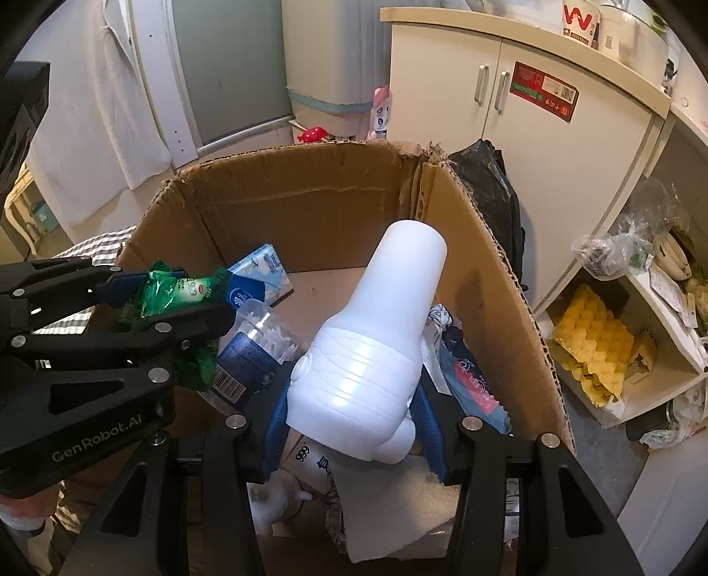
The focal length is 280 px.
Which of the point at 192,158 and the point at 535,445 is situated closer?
the point at 535,445

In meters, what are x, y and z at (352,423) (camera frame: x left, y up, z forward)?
(0.001, -0.041, 0.077)

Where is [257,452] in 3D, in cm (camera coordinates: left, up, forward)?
(2.8, -4.6, 6.5)

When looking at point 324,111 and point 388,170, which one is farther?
point 324,111

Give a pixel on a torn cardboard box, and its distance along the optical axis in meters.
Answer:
(310, 208), 0.237 meters

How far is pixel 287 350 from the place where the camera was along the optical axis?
0.687 feet

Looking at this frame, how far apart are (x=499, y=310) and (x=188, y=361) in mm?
148

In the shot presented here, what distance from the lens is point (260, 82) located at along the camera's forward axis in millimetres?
922

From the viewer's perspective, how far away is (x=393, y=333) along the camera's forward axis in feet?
0.31

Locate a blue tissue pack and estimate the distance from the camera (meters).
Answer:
(256, 275), 0.252 meters

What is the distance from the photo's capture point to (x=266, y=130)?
1115 millimetres

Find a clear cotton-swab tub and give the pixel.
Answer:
(256, 352)

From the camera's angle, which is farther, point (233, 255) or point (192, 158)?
point (192, 158)

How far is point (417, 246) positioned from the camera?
114 millimetres

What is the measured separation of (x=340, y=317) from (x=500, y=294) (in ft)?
0.27

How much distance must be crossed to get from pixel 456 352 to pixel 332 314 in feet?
0.55

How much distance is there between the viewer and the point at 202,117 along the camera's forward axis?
35.36 inches

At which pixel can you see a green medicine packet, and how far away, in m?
(175, 289), 0.114 m

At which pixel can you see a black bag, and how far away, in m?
(490, 194), 0.494 m

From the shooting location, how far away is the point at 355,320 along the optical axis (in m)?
0.10

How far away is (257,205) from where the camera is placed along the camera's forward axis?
228 mm

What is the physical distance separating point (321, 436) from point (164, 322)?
0.241 ft
